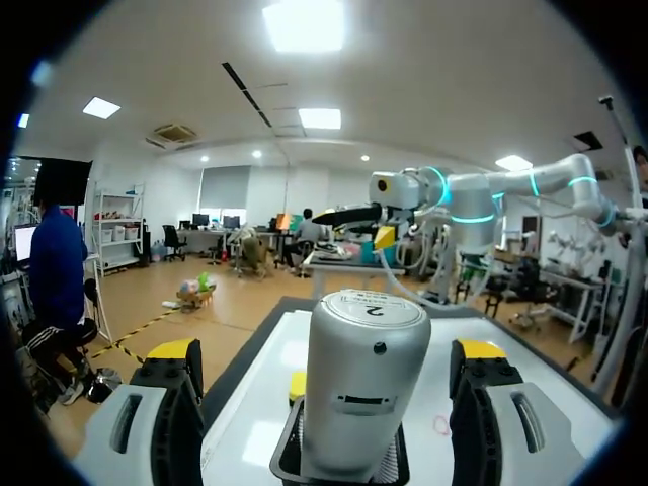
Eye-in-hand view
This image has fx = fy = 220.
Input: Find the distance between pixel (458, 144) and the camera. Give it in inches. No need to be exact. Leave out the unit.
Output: 112
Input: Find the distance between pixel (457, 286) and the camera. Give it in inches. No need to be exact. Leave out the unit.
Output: 92
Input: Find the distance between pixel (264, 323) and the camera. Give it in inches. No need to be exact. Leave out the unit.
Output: 18
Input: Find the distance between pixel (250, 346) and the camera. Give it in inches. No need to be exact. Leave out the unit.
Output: 14
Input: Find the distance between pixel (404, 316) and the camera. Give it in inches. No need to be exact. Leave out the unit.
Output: 3
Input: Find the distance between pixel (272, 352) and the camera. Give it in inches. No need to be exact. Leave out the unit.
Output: 13
